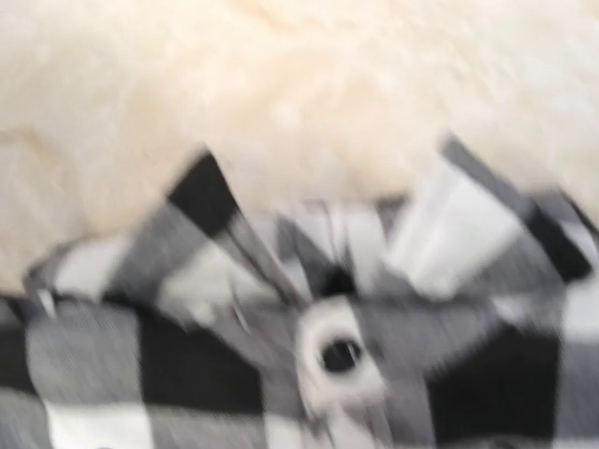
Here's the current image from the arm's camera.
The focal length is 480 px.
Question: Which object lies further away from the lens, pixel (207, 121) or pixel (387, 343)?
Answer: Pixel (207, 121).

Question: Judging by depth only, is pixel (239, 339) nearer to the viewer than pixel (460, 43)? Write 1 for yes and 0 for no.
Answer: 1

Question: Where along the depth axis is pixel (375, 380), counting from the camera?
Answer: 13.4 centimetres.

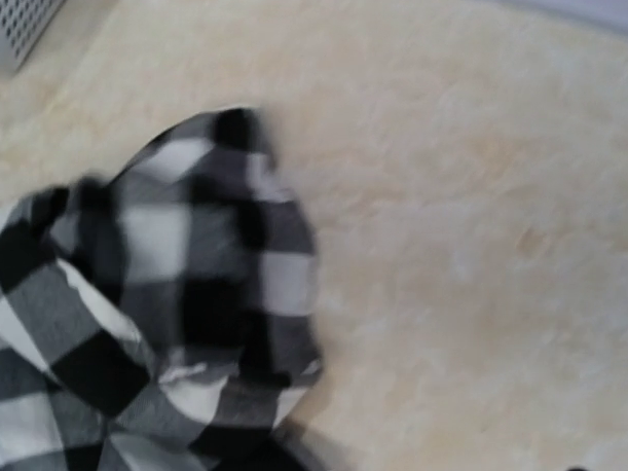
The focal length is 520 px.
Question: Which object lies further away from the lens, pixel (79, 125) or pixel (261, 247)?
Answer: Pixel (79, 125).

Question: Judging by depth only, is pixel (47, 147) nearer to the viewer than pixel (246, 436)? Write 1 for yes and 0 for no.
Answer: 0

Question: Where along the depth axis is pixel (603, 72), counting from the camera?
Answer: 40.7 centimetres.

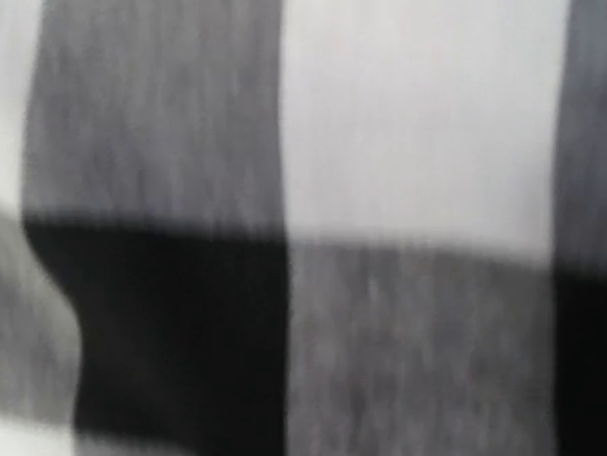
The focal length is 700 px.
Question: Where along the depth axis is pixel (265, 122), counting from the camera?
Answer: 9.3 centimetres.

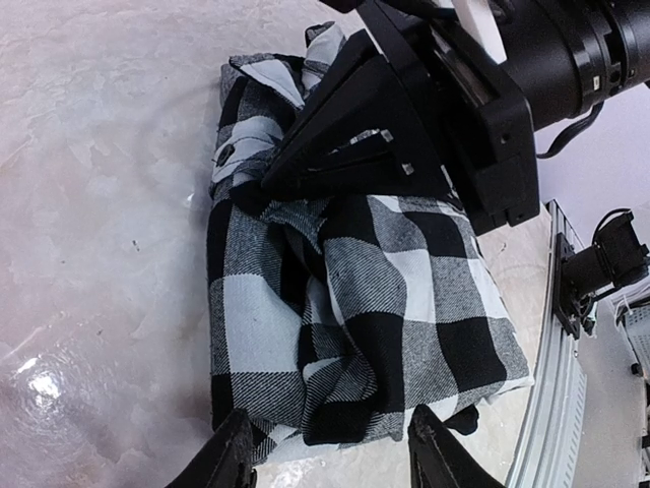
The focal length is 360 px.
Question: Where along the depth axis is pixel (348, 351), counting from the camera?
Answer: 13.8 centimetres.

